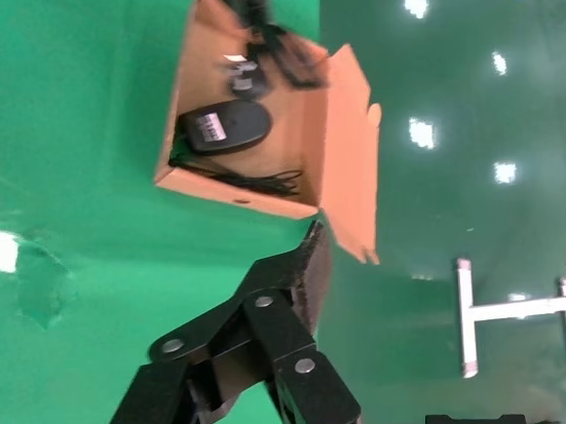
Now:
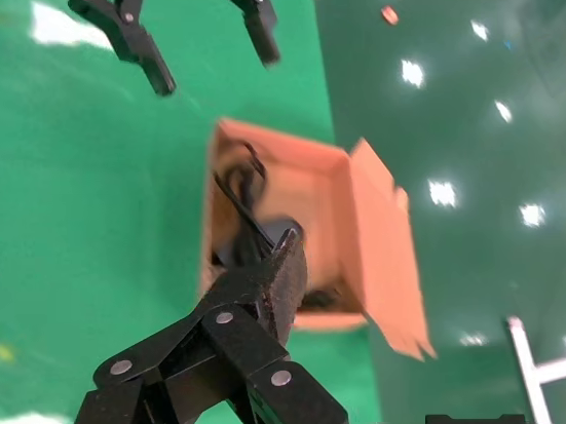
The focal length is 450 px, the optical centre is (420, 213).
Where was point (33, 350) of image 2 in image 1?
out of view
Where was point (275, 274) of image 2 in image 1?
on the gripper
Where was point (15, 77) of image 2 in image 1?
out of view
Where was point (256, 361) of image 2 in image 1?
on the gripper
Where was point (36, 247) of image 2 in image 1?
out of view
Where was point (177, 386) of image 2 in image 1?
on the gripper
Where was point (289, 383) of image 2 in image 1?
on the gripper
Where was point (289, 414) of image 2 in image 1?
on the gripper
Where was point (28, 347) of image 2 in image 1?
out of view
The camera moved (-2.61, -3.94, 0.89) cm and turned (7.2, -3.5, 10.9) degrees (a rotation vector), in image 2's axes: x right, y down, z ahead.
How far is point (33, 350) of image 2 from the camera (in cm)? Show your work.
Match in image 1: out of view, so can't triangulate
Estimated depth ≈ 36.2 cm
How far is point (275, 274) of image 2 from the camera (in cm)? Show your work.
Match in image 1: it moves with the camera, so can't triangulate
Estimated depth ≈ 11.9 cm
